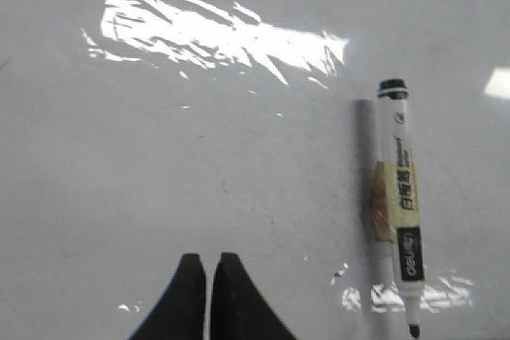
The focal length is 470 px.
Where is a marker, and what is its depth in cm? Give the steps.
Pixel: (400, 194)
Endpoints: (390, 79), (413, 336)
Size in pixels = sqrt((413 - 390)^2 + (336 - 79)^2) = 258 px
Real size: about 13.7 cm
Depth = focal length * real size / size in pixels = 470 * 13.7 / 258 = 25.0 cm
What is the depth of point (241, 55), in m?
0.258
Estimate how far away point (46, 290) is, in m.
0.216
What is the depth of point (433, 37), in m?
0.293
